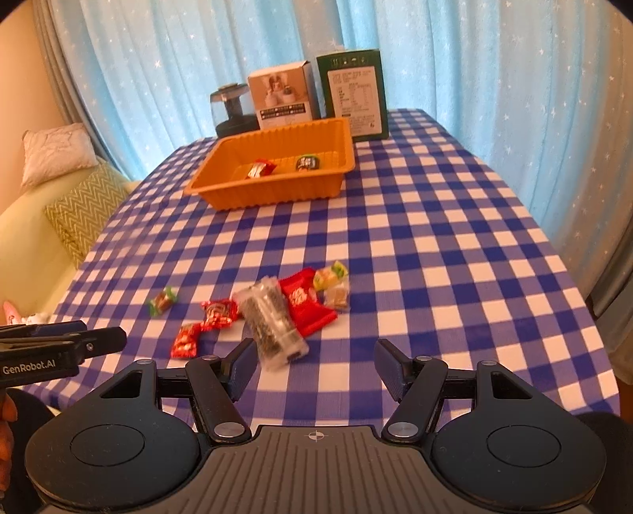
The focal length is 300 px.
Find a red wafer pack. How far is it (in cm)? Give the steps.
Pixel: (307, 307)
Opposite edges: (293, 274), (320, 329)
Size in the image = sqrt((320 - 293)^2 + (329 - 274)^2) = 61 px
Physical size ≈ 6.4 cm
Distance = focal length * physical size / size in the image = 300 * 6.4 / 61 = 31.5 cm
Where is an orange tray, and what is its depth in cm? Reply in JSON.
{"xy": [273, 194], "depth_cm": 44.8}
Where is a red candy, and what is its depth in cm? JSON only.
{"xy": [259, 169], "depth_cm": 49.7}
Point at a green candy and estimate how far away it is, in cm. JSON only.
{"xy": [307, 162], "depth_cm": 50.9}
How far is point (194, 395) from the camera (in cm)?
7.0
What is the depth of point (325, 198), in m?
0.456
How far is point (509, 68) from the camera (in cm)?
55.6
